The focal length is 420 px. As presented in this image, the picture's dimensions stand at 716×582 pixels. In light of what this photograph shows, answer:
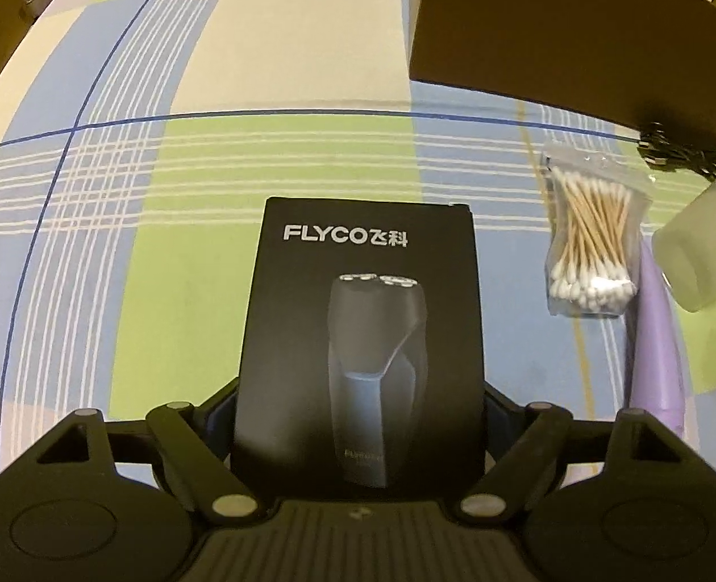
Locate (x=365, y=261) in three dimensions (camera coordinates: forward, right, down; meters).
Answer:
(0.138, 0.002, -0.010)

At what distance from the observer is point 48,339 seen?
0.171 meters

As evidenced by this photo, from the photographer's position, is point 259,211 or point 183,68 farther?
point 183,68

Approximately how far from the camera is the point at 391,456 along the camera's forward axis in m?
0.113

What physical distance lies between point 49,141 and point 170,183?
114 millimetres

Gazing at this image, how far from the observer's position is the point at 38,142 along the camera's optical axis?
0.703 ft

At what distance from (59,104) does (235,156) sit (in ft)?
0.527

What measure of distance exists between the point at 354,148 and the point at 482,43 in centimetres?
9.7

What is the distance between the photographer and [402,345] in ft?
0.406

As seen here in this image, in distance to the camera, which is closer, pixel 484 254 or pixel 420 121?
pixel 484 254

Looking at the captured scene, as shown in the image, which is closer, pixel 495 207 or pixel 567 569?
pixel 567 569

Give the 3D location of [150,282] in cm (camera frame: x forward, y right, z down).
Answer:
(18.6, -9.9, -0.4)

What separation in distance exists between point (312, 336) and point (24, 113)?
29.5 centimetres

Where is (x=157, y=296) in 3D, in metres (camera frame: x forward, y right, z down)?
(0.184, -0.094, 0.003)

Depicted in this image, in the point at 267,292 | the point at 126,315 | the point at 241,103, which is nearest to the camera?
the point at 267,292

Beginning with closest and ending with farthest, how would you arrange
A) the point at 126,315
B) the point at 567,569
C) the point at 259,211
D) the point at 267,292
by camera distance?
the point at 567,569, the point at 267,292, the point at 126,315, the point at 259,211

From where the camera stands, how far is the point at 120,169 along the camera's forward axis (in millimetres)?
208

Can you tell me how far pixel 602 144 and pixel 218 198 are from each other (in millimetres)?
239

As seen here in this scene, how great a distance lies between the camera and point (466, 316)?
0.131 meters

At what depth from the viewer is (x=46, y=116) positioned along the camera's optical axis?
8.75 inches

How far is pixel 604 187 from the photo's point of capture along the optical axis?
19.7 centimetres

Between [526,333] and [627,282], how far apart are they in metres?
0.056

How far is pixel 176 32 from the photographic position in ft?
0.828
